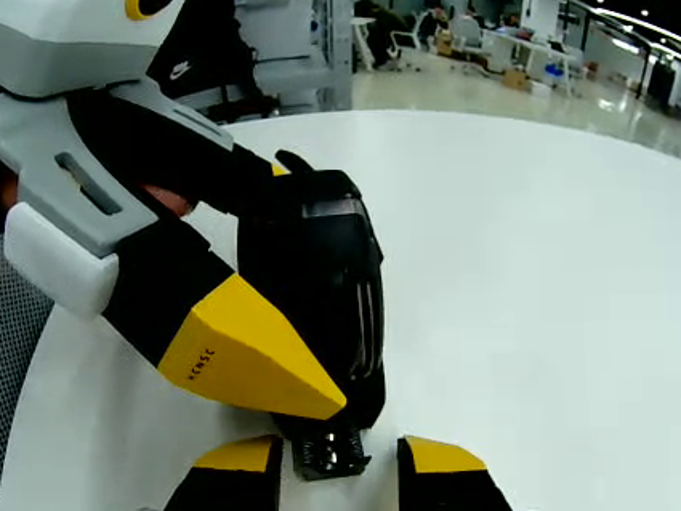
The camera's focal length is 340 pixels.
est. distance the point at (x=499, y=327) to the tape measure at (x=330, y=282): 123 millimetres
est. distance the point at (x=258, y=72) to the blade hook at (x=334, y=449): 1112 millimetres
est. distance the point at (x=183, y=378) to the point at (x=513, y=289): 196 millimetres
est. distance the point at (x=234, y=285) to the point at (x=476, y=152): 341 millimetres
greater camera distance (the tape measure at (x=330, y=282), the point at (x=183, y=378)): The tape measure at (x=330, y=282)
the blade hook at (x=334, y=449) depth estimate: 117 millimetres
